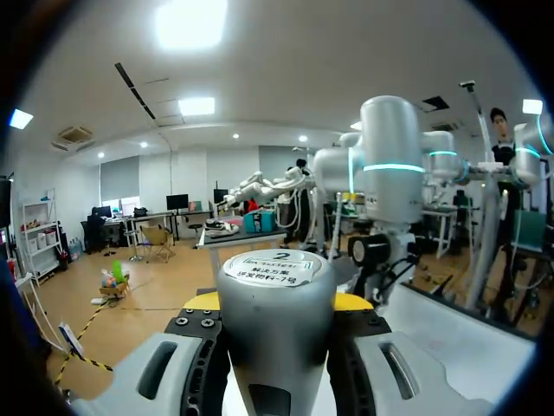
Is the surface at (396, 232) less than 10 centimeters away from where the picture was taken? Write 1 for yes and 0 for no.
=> 0
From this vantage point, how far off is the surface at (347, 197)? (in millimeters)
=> 4587 millimeters
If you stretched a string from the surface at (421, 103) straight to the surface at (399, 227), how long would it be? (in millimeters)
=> 3524 millimeters
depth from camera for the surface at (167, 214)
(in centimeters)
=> 397.8 centimeters
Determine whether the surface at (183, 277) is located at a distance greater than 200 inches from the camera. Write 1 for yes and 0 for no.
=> 0
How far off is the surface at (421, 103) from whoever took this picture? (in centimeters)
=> 205.5 centimeters
